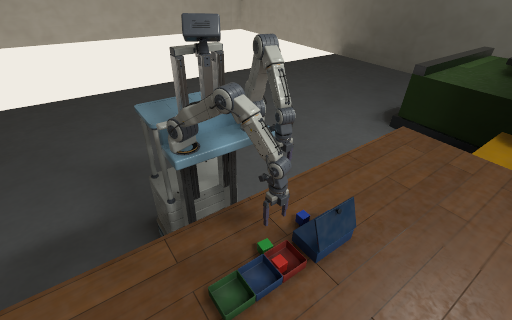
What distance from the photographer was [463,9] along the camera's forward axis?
206.08 inches

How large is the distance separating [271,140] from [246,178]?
2.01 meters

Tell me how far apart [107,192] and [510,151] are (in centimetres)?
356.1

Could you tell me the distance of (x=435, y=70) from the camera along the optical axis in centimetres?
360.2

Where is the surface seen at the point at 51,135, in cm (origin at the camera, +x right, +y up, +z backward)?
(-266.8, 32.0, -353.5)

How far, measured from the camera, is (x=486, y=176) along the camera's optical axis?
62.11 inches

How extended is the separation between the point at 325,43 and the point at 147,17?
19.428 ft

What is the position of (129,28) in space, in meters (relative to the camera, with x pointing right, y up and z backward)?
(-4.153, 4.318, -8.898)

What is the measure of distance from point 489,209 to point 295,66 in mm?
5866

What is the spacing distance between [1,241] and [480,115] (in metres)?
4.83

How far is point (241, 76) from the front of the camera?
585.1 cm

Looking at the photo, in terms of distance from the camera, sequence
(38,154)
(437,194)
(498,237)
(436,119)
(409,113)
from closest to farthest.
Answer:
(498,237) < (437,194) < (38,154) < (436,119) < (409,113)

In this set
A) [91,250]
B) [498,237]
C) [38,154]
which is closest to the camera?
[498,237]

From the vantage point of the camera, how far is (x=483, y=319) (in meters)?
0.90

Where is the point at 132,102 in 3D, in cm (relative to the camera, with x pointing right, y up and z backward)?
(-205.6, 95.7, -451.3)

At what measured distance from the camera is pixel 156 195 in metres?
1.83

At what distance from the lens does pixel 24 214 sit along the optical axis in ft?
7.80

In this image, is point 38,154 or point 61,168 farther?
point 38,154

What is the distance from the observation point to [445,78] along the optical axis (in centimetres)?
343.0

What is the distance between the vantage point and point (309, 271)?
40.73 inches

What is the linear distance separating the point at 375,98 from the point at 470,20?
248.8cm

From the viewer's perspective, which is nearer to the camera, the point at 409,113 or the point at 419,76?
the point at 419,76

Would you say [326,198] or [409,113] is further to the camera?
[409,113]
